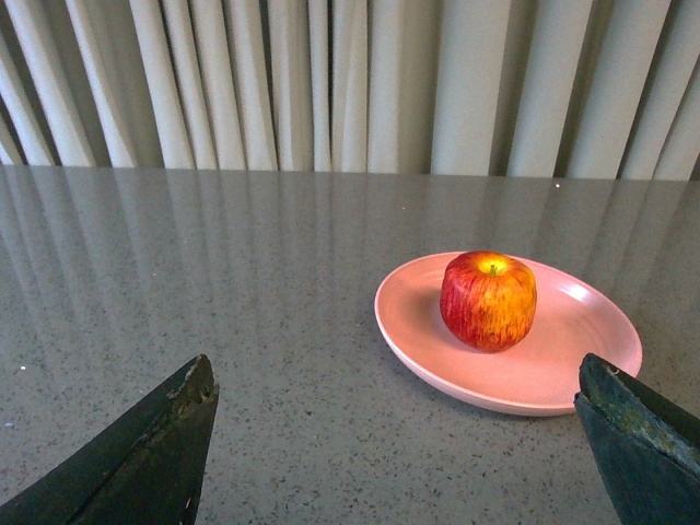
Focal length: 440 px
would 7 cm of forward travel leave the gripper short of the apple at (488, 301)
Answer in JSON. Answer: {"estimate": true}
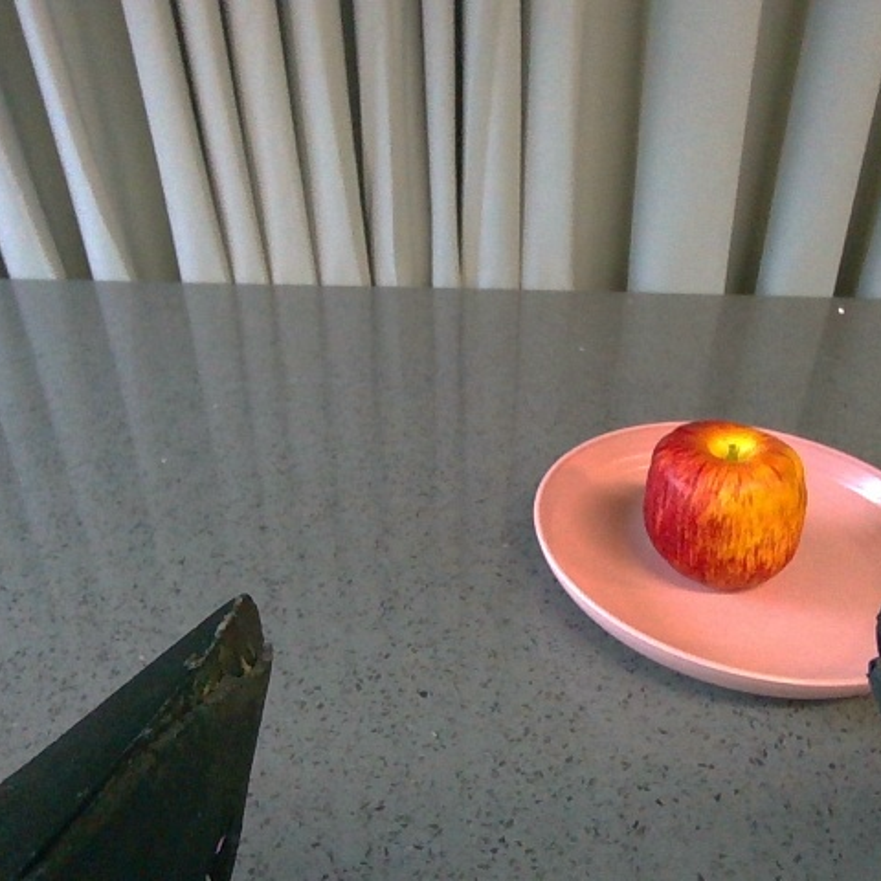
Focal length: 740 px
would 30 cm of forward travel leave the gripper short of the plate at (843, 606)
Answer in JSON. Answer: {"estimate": false}
